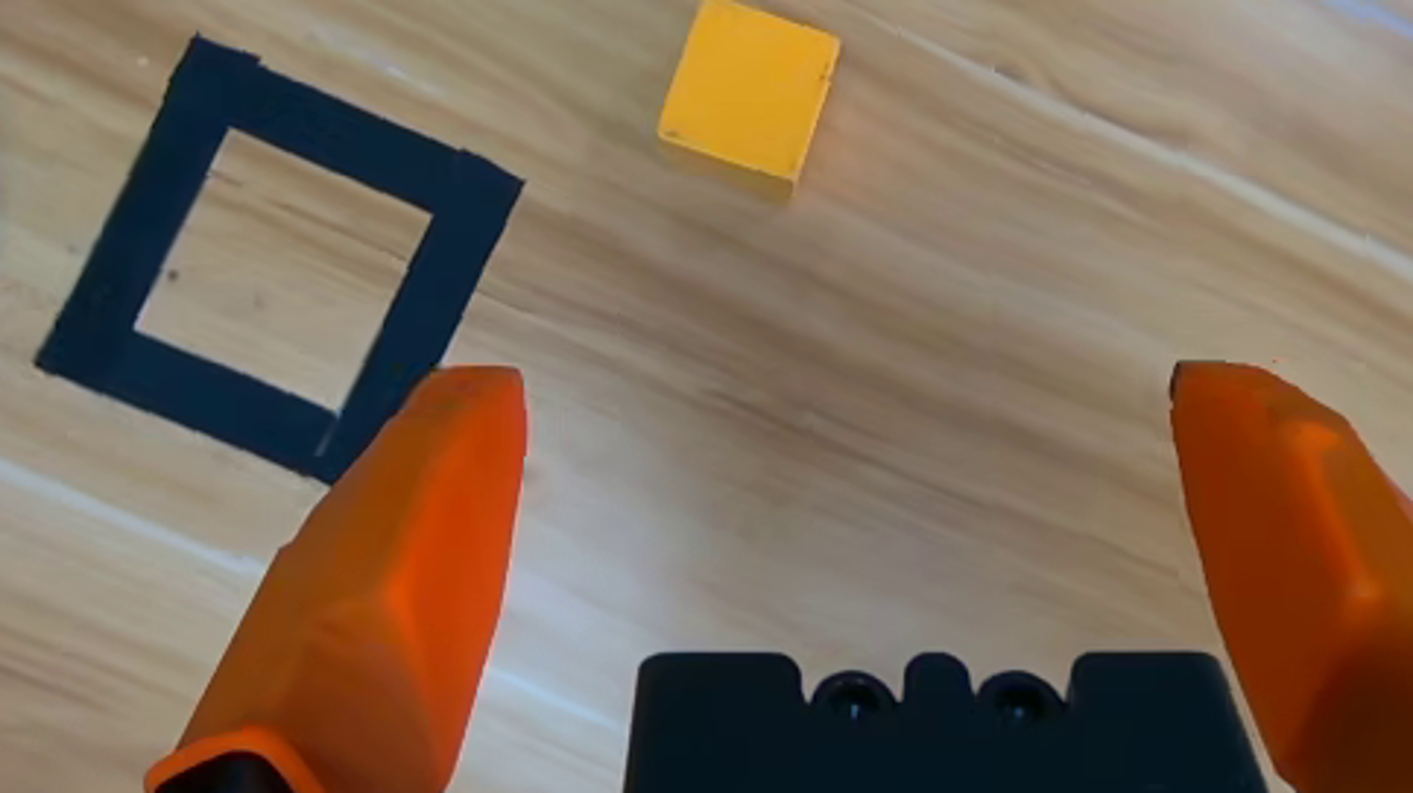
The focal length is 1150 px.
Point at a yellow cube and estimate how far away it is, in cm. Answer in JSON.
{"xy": [750, 89], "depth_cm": 29.7}
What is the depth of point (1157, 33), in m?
0.346
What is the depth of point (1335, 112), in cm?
35.0
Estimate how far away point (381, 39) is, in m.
0.328
